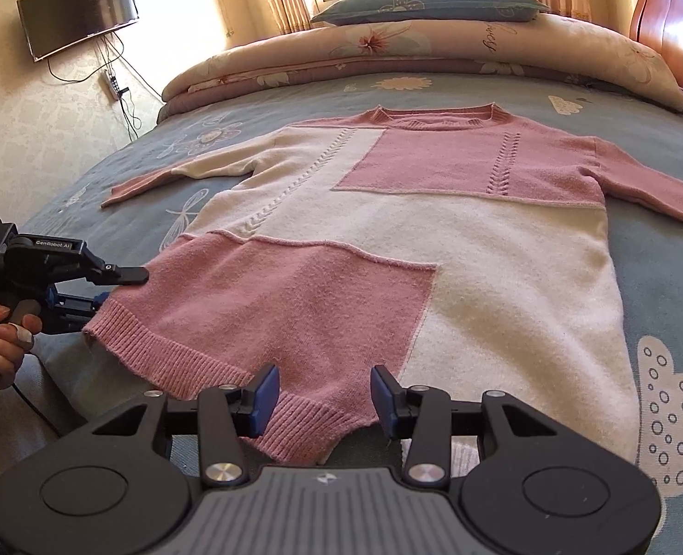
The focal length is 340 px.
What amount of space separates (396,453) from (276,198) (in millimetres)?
305

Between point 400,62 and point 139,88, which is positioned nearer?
point 400,62

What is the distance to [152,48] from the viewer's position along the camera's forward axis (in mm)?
1539

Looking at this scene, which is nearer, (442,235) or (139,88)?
(442,235)

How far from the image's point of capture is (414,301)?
0.226 metres

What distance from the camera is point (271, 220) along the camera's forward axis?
1.123ft

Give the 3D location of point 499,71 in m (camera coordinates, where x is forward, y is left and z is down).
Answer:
(0.735, -0.429, -0.560)

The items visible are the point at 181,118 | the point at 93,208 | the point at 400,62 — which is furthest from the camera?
the point at 181,118

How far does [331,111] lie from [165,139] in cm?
54.4

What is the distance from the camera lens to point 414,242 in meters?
0.269

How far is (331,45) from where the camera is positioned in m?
0.867

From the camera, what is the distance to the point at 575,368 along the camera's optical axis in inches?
6.28

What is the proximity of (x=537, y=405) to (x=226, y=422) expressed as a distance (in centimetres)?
15.8

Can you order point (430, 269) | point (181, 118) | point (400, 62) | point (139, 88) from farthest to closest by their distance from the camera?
point (139, 88), point (181, 118), point (400, 62), point (430, 269)

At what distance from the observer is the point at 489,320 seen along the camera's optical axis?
0.199 meters

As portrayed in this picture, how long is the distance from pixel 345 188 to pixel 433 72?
27.84 inches

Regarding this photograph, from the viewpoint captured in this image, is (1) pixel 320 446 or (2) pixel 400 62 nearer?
(1) pixel 320 446

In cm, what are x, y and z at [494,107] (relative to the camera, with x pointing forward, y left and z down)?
(44.2, -23.4, -26.1)

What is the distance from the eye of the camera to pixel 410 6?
751 millimetres

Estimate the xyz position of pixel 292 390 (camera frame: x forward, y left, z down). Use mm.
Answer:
(194, 29, 66)

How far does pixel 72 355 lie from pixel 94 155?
68.92 inches

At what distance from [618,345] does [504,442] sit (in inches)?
6.49

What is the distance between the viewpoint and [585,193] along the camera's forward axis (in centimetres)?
24.9
